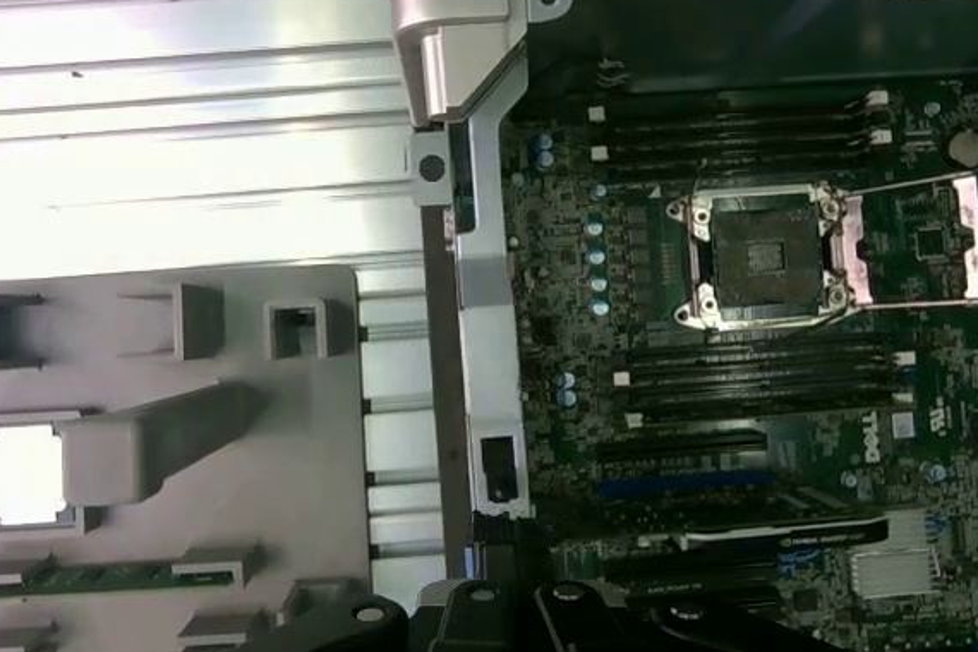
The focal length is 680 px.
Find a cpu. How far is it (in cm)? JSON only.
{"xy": [21, 472], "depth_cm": 34.6}
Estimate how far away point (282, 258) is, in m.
0.374
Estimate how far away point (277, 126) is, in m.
0.377
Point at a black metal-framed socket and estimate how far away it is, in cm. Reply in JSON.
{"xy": [766, 256], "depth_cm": 35.9}
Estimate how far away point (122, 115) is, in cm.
37.5
